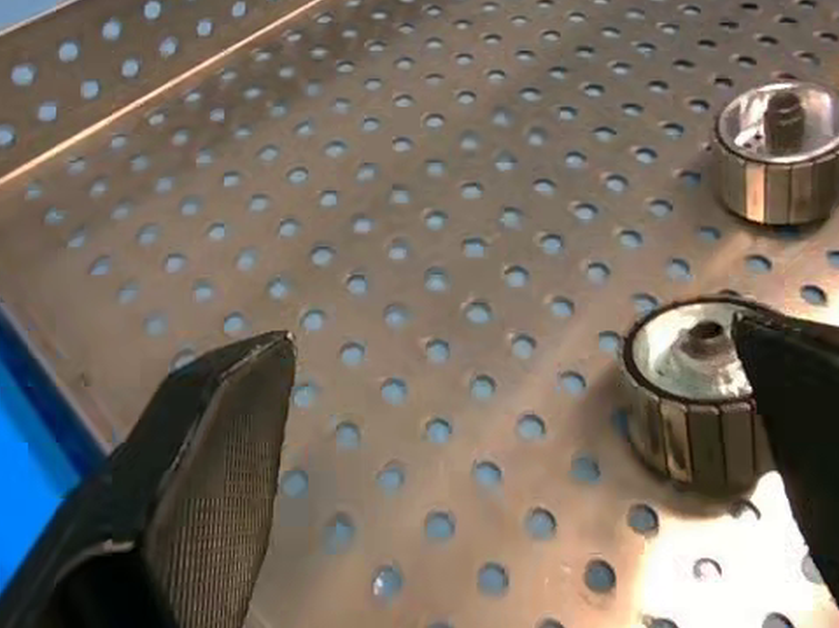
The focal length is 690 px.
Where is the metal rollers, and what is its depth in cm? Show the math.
Location: (699, 387)
Edges: (683, 302), (702, 491)
Apparent size = √((702 − 683)² + (491 − 302)²) = 190 px
Real size ≈ 4.4 cm
Depth = focal length × real size / apparent size = 690 × 4.4 / 190 = 16.0 cm
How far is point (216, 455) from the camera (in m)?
0.073
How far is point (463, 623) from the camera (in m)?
0.146
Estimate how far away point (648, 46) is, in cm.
26.4
